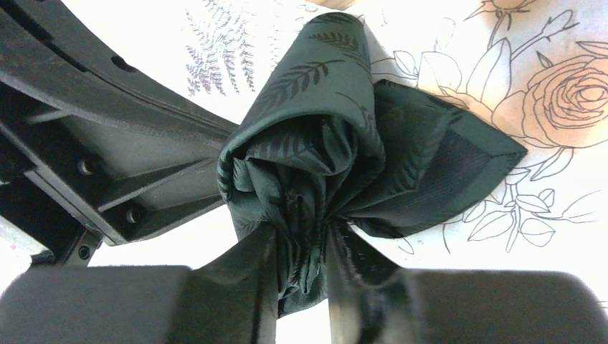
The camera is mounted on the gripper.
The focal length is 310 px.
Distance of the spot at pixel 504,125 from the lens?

10.0 centimetres.

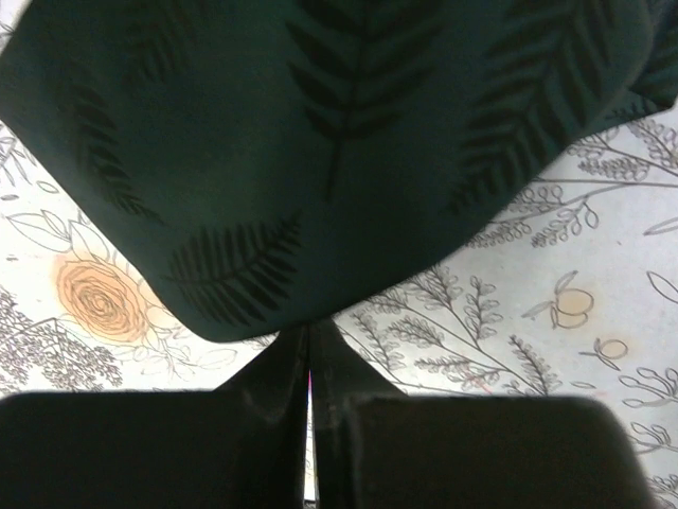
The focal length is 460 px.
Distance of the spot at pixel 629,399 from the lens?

14.3 centimetres.

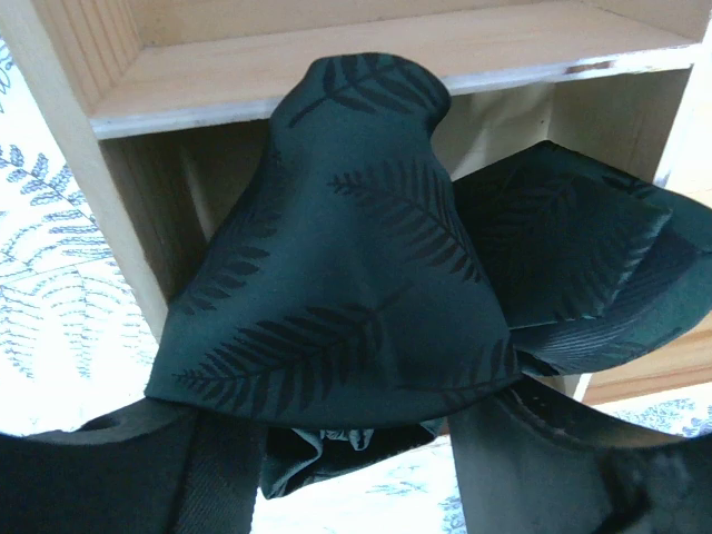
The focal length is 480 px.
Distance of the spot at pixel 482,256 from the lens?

9.9 centimetres.

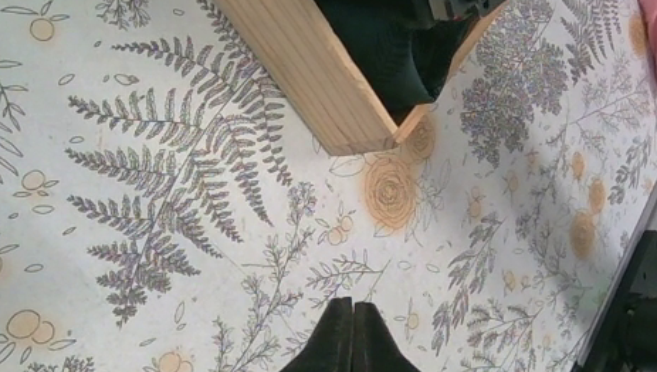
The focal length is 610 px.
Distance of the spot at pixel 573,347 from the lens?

46.6 centimetres.

